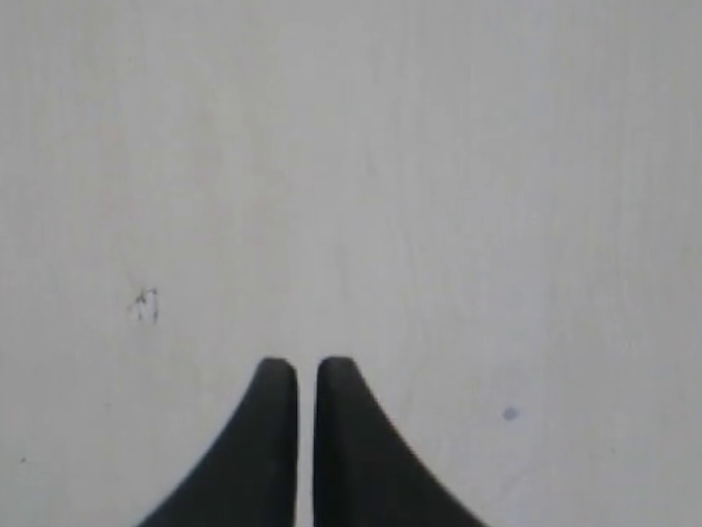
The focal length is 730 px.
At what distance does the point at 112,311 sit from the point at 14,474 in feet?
0.224

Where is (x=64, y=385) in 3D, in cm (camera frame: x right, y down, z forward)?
(-9.6, 4.1, 24.8)

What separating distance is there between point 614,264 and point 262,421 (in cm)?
17.1

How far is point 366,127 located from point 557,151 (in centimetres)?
5.9

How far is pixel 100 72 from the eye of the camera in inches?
8.89

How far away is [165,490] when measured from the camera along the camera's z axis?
25.5 cm

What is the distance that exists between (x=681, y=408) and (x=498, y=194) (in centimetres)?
9.0

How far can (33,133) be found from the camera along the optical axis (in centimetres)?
23.0

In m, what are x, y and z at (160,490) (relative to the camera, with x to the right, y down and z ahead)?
(-0.065, 0.077, 0.255)

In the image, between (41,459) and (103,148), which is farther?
(41,459)

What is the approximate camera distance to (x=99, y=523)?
0.258 m

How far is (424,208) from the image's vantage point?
0.234m

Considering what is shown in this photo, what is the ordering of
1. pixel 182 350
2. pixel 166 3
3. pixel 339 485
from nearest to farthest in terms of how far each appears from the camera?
pixel 339 485
pixel 166 3
pixel 182 350

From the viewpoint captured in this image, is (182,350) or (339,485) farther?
(182,350)

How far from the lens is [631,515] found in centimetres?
25.4

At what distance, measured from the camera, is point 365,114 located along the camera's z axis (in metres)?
0.228

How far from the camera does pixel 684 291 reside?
0.781 feet

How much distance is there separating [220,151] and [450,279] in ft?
0.276

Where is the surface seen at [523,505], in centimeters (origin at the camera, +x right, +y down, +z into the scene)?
(5.6, 7.9, 25.3)

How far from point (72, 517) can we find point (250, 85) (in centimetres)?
16.0

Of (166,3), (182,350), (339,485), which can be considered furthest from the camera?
(182,350)

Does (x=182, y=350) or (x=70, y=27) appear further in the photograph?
(x=182, y=350)

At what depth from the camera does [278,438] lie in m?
0.091
